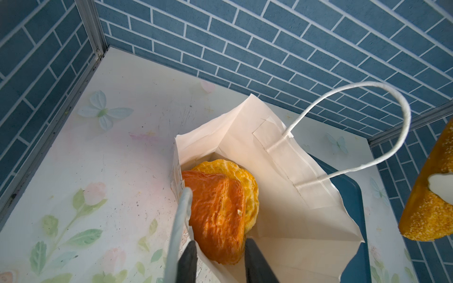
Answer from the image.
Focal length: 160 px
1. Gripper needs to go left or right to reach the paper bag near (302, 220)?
right
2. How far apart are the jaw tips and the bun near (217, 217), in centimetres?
approx. 10.1 cm
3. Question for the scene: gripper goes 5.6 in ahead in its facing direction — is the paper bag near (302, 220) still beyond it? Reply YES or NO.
NO
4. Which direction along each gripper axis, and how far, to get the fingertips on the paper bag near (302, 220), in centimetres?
right: 11.7 cm, then down: 8.9 cm, then forward: 9.7 cm
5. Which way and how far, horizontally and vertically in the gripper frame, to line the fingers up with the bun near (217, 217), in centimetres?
left: 0.2 cm, then down: 6.3 cm
